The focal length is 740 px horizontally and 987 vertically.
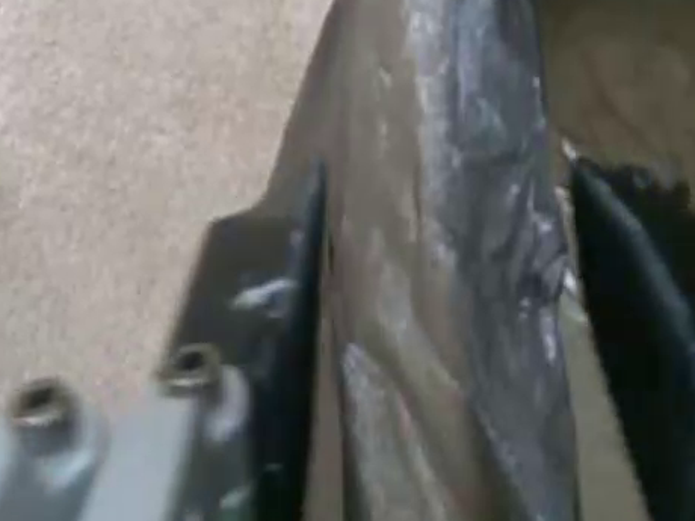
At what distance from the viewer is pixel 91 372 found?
26.4 cm

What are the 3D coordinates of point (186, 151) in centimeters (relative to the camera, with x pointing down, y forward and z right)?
(-3.2, 29.6, -6.5)

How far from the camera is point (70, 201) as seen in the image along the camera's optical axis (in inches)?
10.88

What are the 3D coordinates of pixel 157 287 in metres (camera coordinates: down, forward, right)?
(0.008, 0.280, -0.072)

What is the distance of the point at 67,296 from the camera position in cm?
26.8

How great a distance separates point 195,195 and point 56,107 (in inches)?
2.28

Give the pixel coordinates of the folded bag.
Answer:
(458,165)

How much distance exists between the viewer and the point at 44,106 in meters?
0.281

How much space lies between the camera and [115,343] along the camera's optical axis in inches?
10.61

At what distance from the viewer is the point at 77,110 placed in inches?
11.19

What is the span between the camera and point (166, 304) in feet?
0.918

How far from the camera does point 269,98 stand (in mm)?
311

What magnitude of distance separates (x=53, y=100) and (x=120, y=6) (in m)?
0.040
